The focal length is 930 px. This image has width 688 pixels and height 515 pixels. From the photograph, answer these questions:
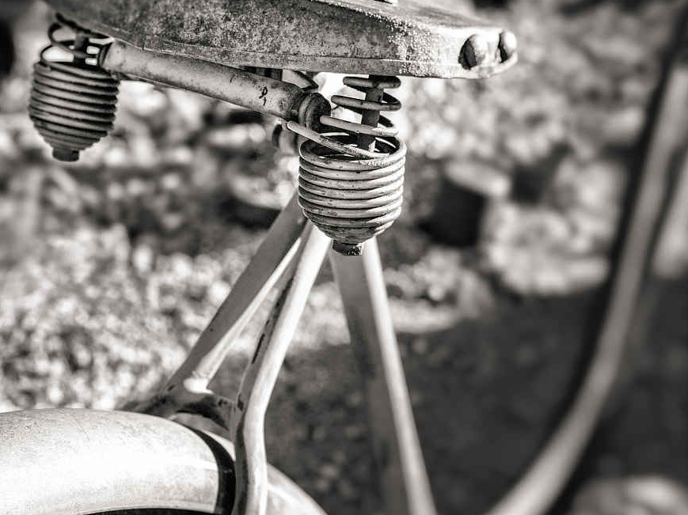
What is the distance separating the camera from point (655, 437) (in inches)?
104

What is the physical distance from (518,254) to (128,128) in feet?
3.83

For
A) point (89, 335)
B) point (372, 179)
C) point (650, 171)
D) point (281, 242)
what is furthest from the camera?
point (650, 171)

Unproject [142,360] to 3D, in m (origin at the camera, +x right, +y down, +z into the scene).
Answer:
(-0.47, 0.24, 2.13)

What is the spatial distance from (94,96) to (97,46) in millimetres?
63

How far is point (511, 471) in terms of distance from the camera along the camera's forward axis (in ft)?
8.16

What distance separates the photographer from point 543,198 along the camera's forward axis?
9.28 feet

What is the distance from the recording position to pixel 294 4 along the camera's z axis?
905mm

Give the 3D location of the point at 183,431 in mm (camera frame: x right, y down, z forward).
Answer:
(-203, 219, 1179)

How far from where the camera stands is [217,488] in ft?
3.89

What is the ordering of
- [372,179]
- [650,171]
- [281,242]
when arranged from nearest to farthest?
1. [372,179]
2. [281,242]
3. [650,171]

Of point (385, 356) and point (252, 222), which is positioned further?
point (252, 222)

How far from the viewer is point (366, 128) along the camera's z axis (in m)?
0.97

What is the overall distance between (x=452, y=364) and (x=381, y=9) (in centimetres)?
168

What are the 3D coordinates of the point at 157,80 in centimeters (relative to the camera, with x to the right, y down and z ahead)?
(-22, -21, 107)

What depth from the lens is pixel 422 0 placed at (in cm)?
108

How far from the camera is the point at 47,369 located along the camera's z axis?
6.72 feet

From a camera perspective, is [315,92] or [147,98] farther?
[147,98]

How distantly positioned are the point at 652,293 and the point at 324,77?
1.78 m

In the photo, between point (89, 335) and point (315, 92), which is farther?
point (89, 335)

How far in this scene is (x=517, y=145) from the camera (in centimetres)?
282

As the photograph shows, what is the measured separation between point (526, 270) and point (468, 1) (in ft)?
2.76

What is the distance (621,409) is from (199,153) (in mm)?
1343
